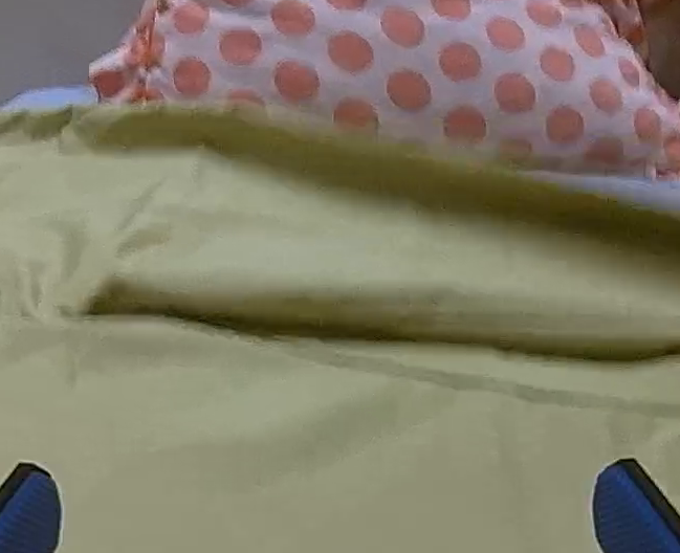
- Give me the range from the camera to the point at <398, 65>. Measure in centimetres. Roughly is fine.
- Around 40 cm.
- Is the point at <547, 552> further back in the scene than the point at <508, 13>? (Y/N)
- N.
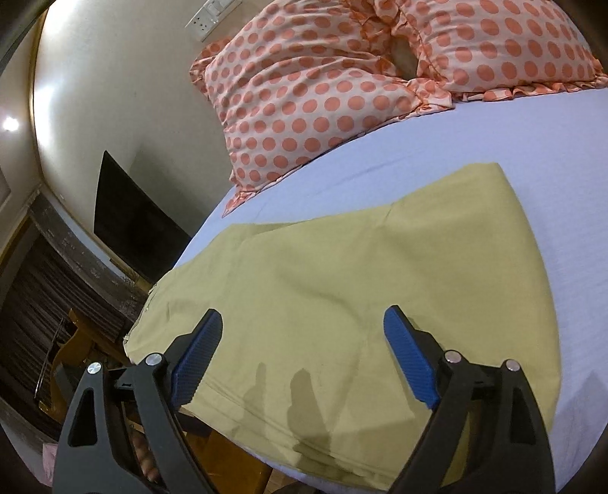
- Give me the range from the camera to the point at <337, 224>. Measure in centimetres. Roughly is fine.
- Around 21 cm.
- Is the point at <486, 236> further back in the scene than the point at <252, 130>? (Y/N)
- N.
